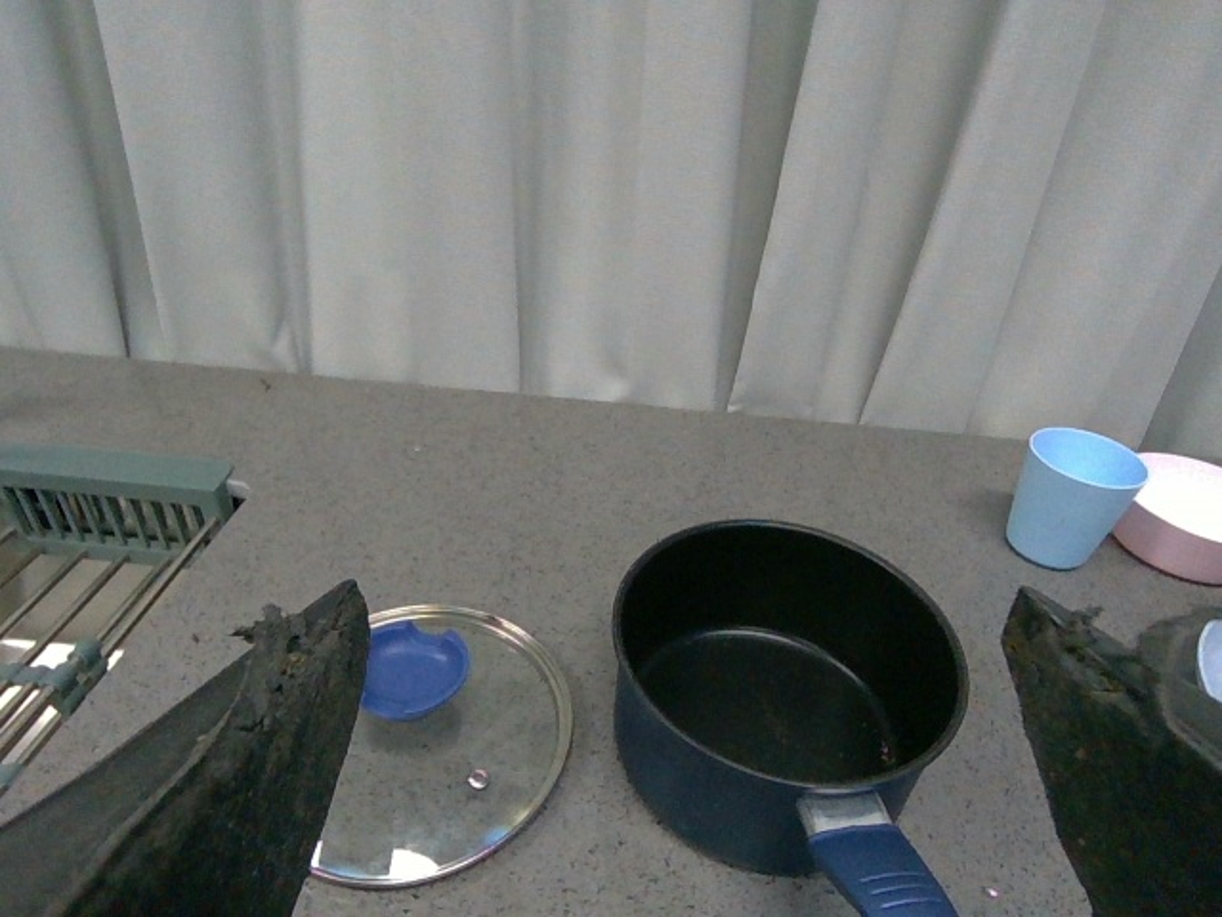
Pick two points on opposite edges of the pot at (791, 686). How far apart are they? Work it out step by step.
Physical size ~ 17.6 cm
Edges: (777, 874), (798, 525)
Apparent size = sqrt((798 - 777)**2 + (874 - 525)**2) = 350 px
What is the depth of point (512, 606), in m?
0.49
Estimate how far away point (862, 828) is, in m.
0.29
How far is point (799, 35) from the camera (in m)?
0.55
